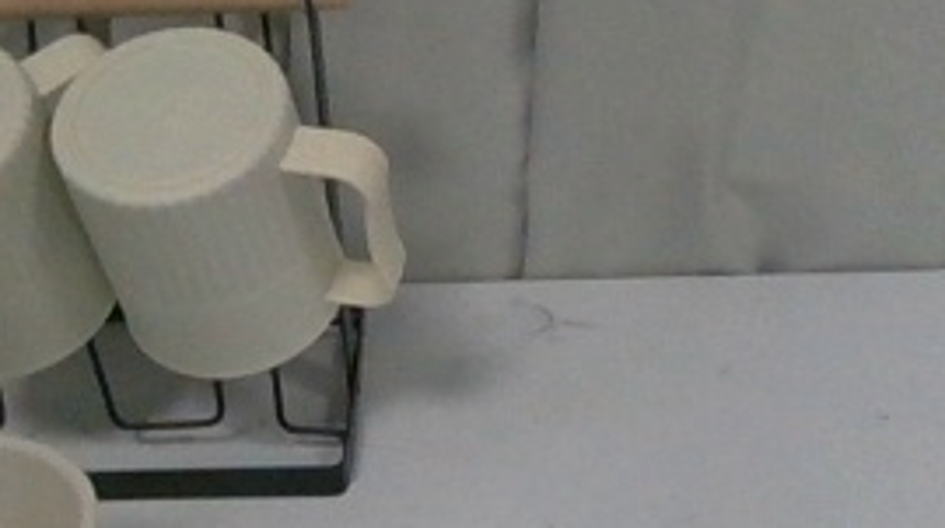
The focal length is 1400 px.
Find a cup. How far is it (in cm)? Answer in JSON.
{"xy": [194, 173], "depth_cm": 41.2}
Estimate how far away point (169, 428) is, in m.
0.532
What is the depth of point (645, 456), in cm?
52.4
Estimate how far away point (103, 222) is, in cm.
42.0
